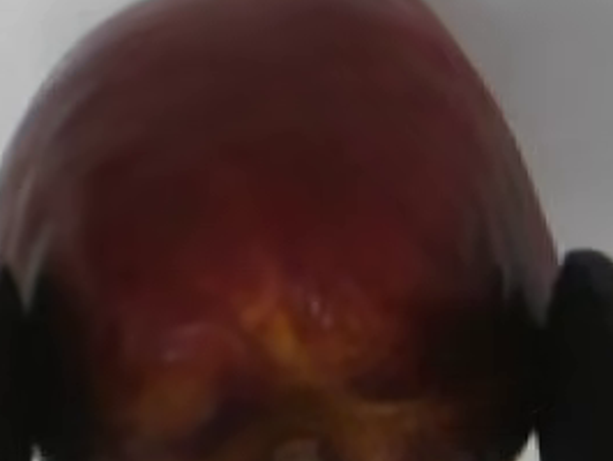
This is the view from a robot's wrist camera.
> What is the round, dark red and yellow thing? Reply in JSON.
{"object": "a fruit, likely an apple"}
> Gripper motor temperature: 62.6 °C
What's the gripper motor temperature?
The gripper motor is at 62.6 °C.
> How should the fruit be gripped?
Gently, to avoid bruising it.
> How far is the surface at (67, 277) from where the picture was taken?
In this image, the depth of the surface at (67, 277) is roughly 0.105 m.
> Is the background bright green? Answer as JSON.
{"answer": "no"}
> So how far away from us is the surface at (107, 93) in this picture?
The surface at (107, 93) appears at a camera distance of 0.115 m.
